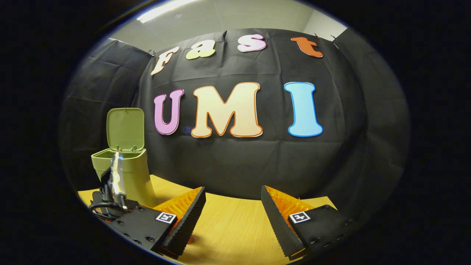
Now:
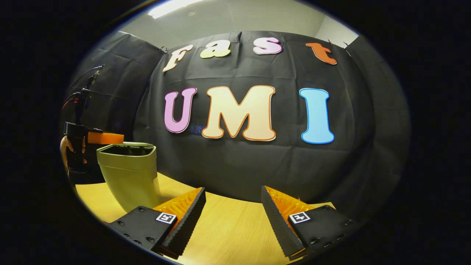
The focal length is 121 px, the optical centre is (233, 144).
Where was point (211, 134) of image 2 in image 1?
[199, 133]
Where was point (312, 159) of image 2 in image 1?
[301, 152]
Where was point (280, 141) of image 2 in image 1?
[268, 136]
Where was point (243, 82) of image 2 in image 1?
[228, 80]
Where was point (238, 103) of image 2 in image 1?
[224, 102]
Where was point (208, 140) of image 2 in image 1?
[197, 140]
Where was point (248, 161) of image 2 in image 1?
[237, 158]
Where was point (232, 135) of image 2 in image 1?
[220, 133]
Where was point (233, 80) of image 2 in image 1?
[218, 79]
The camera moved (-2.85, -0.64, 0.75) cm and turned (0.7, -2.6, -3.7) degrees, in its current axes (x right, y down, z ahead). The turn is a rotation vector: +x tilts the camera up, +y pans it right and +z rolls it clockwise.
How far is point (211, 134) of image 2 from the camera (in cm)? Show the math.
In image 1: (199, 133)
Lens distortion: small
Corrected for the turn = (199, 133) rotated by (-0.7, 2.6, 3.7) degrees = (206, 133)
Parallax in x = 206 - 211 = -5 px, too small to triangulate
Depth ≈ 57.6 cm
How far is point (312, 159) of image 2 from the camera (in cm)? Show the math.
In image 1: (301, 152)
Lens distortion: too large to triangulate
Depth ≈ 44.6 cm
